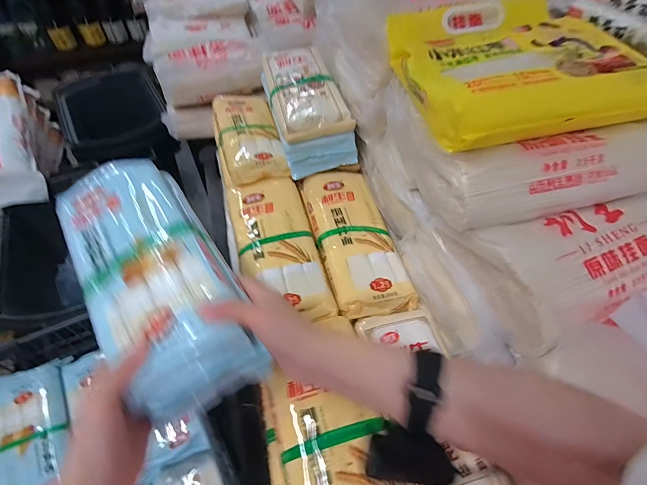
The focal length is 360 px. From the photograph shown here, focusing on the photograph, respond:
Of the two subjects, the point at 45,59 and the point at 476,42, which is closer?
the point at 476,42

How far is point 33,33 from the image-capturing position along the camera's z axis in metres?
1.968

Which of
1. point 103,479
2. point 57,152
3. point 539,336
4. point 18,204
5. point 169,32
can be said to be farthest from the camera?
point 57,152

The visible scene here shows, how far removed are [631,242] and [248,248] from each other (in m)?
0.456

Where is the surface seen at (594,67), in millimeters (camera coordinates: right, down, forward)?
(286, -185, 377)

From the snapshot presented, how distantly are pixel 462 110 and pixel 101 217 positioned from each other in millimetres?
376

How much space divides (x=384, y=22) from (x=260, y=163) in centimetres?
27.9

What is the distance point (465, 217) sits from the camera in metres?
0.380

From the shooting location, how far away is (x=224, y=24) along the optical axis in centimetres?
96.7

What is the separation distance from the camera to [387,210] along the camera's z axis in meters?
0.559

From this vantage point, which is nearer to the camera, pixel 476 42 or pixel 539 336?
pixel 539 336

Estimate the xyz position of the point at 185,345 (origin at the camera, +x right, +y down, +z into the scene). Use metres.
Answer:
(-0.110, 0.082, 0.285)

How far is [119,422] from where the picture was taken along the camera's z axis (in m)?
0.258

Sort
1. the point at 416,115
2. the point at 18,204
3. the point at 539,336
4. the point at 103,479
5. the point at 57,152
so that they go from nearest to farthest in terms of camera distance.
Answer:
the point at 103,479, the point at 539,336, the point at 416,115, the point at 18,204, the point at 57,152

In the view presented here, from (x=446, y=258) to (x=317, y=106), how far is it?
1.015 feet

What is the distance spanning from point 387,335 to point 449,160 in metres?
0.223

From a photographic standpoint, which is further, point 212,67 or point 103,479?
point 212,67

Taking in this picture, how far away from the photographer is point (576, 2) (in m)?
0.500

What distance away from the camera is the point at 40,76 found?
207.4cm

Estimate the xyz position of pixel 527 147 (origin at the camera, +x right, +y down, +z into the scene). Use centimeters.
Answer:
(20.7, -9.6, 36.1)

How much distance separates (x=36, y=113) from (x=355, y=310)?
1.436 m

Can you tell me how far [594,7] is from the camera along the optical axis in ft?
1.559

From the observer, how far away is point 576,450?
0.232 m
